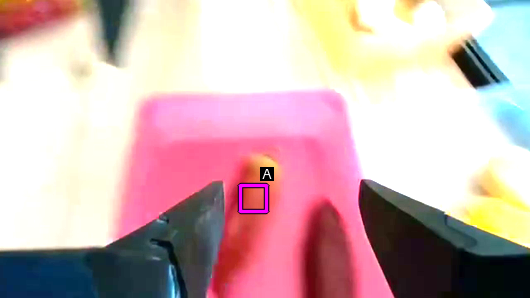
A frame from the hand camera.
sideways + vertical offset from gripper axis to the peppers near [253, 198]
2.0 cm left, 6.4 cm down
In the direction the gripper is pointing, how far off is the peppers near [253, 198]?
~10.2 cm
